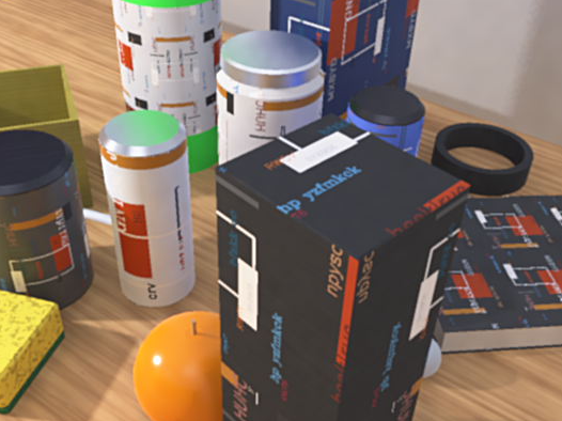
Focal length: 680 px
The distance between the camera and the can at pixel (25, 215) comes out to 0.419m.
Looking through the camera, the surface at (443, 143) is about 0.650m away.
The estimated depth of the surface at (86, 184) from the camera is 0.559m.
